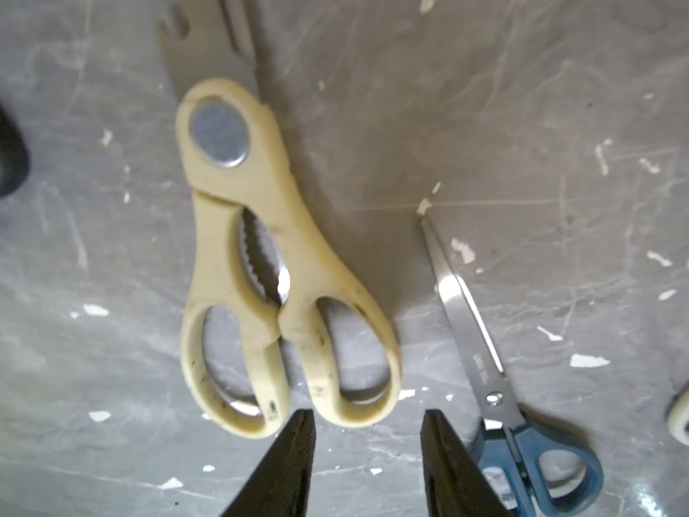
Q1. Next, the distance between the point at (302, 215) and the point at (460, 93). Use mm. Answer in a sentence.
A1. A string stretched from the point at (302, 215) to the point at (460, 93) would measure 55 mm.

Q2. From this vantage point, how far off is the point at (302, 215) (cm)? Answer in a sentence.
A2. The range from the camera to the point at (302, 215) is 9.0 cm.

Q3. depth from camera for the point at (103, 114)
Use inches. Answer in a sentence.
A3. Looking through the camera, the point at (103, 114) is about 3.5 in away.

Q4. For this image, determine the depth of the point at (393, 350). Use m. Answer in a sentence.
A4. The depth of the point at (393, 350) is 0.111 m.

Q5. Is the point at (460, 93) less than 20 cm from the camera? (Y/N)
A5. Y

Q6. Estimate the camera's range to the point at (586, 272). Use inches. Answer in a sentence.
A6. From the viewpoint of this photo, the point at (586, 272) is 3.9 in away.

